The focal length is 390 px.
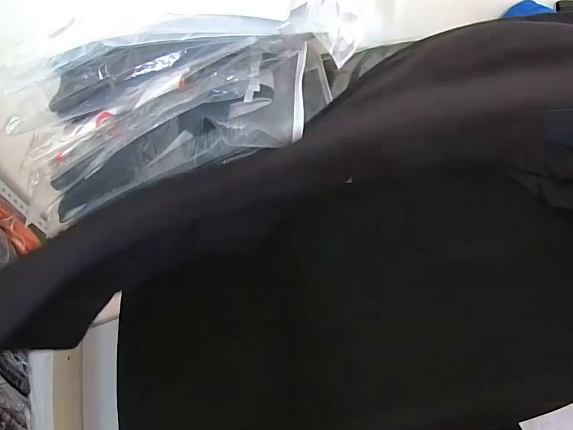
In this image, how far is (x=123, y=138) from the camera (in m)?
0.43

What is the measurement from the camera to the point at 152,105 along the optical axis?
40.8 centimetres

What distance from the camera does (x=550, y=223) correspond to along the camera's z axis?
414mm

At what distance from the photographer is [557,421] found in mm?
795

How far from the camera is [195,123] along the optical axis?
1.389 feet

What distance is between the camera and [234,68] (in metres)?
0.40

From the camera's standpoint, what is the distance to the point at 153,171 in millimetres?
454

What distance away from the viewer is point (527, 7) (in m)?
0.55

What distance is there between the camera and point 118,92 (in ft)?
1.34
